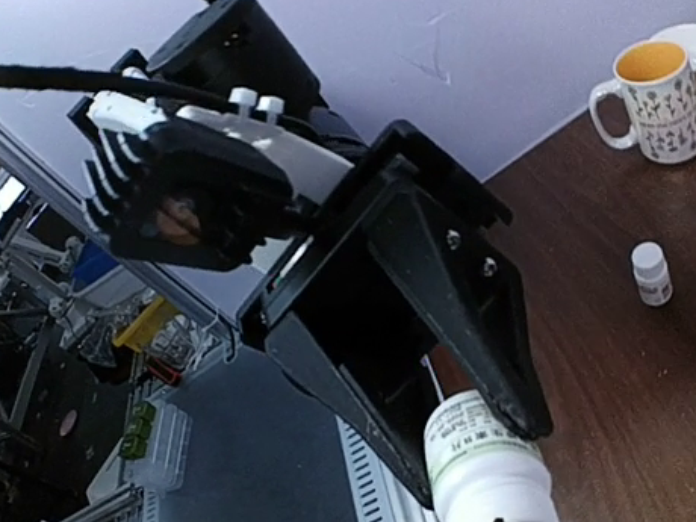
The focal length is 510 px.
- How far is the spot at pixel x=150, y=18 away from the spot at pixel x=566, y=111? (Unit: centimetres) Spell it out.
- Sixty centimetres.
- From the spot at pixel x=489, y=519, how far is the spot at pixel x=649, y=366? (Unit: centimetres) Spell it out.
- Thirty-eight centimetres.
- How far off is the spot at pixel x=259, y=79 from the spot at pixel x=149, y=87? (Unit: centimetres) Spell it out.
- Eight centimetres.
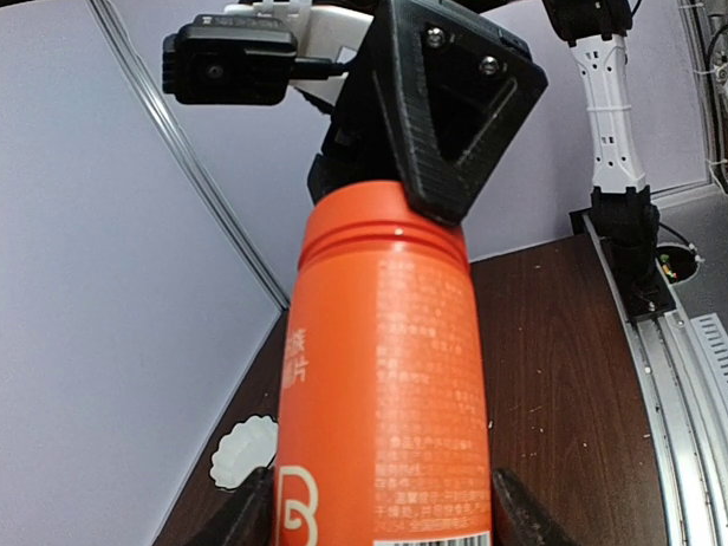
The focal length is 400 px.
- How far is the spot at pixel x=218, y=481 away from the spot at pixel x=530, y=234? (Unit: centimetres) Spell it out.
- Seventy centimetres.
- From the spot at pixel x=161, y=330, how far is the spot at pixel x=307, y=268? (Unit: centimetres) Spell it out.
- Seventy centimetres.
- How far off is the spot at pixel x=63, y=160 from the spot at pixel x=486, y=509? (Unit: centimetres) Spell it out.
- Eighty-one centimetres.
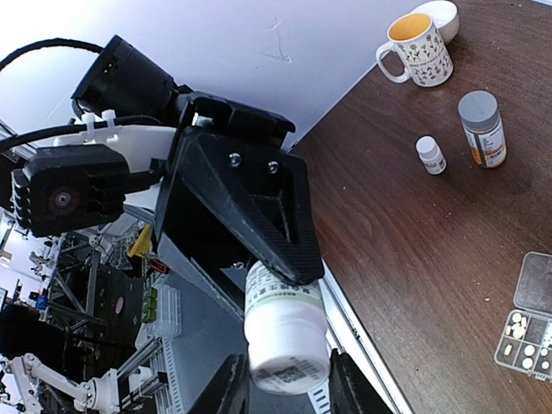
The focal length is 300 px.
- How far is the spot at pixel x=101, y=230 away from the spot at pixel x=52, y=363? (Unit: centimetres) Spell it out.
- One hundred ninety-nine centimetres.
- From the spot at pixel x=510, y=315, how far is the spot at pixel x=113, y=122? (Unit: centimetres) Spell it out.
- Forty-one centimetres.
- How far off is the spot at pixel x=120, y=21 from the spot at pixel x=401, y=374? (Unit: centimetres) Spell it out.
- Seventy-five centimetres.
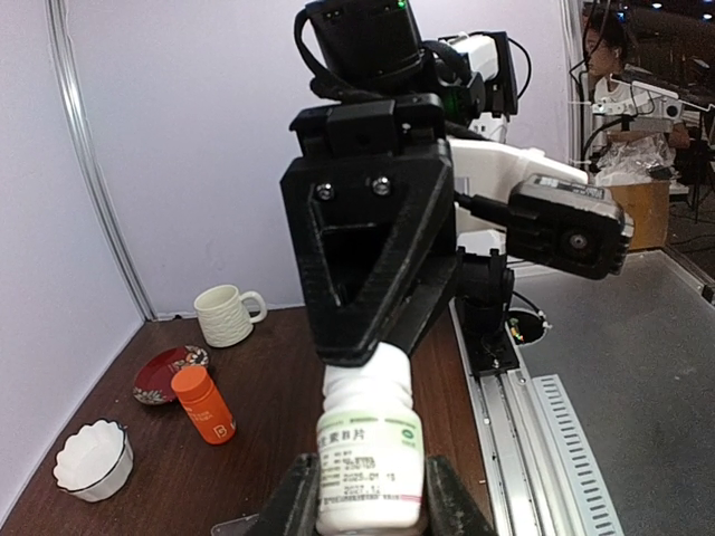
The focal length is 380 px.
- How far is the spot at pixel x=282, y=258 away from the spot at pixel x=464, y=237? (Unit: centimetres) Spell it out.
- Forty-two centimetres.
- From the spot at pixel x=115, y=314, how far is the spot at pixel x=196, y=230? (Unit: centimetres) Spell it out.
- Twenty-nine centimetres.
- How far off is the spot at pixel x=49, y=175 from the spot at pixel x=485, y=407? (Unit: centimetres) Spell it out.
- Ninety-one centimetres.
